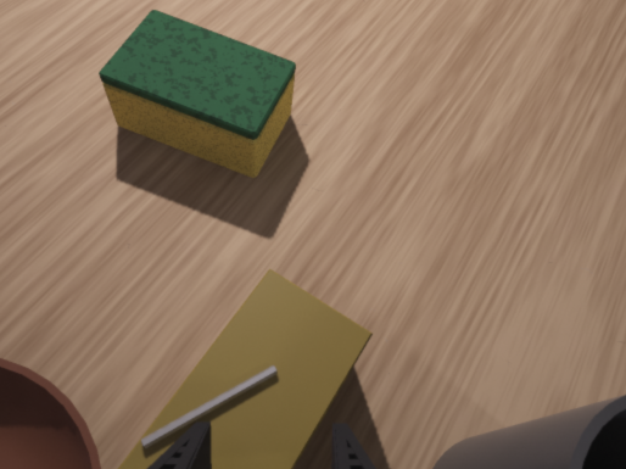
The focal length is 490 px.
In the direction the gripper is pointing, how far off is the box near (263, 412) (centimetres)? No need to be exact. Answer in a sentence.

The axial distance from the jaws to the box near (263, 412) is 2 cm.

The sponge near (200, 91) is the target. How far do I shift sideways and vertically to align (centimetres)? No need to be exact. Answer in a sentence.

To line the gripper up with the sponge near (200, 91), it should move 4 cm left and 13 cm up.

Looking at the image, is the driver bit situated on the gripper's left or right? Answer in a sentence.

With the gripper as reference, the driver bit sits to the left.

